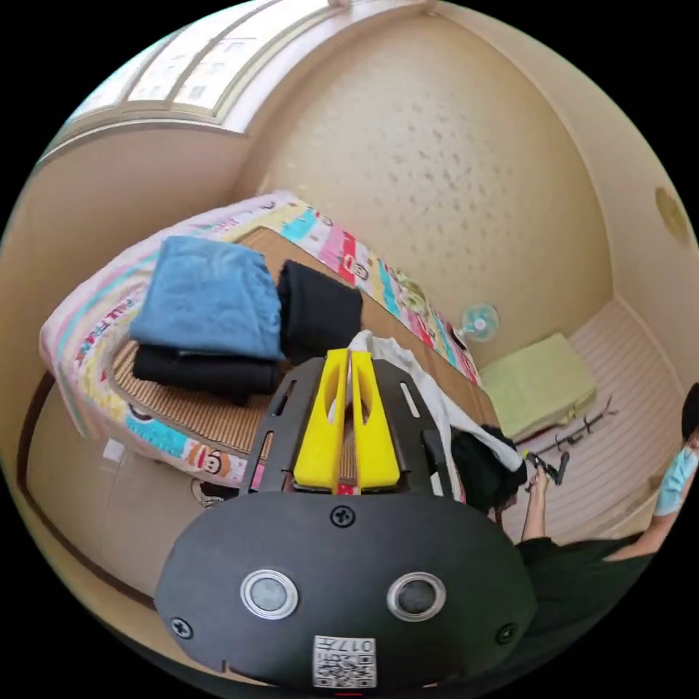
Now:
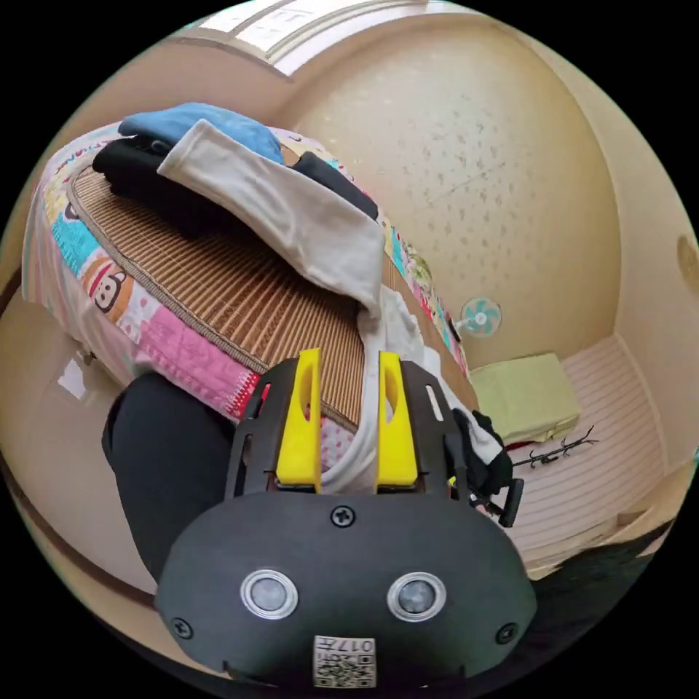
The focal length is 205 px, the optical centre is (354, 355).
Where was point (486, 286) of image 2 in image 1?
[479, 290]
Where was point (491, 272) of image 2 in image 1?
[481, 276]
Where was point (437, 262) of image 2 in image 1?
[427, 280]
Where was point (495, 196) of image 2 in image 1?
[468, 202]
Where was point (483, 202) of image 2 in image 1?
[458, 211]
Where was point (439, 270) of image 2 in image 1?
[431, 287]
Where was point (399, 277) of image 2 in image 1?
[393, 320]
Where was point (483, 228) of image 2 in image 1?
[463, 237]
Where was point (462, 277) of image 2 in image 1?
[454, 287]
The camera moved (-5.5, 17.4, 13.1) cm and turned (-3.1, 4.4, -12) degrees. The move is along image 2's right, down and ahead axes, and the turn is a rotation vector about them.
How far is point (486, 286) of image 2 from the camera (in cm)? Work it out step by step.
Same point in image 1: (479, 290)
Lens distortion: too large to triangulate
Depth by eye ~ 159.9 cm
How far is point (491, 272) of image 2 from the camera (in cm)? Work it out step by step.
Same point in image 1: (481, 276)
Lens distortion: too large to triangulate
Depth by eye ~ 150.2 cm
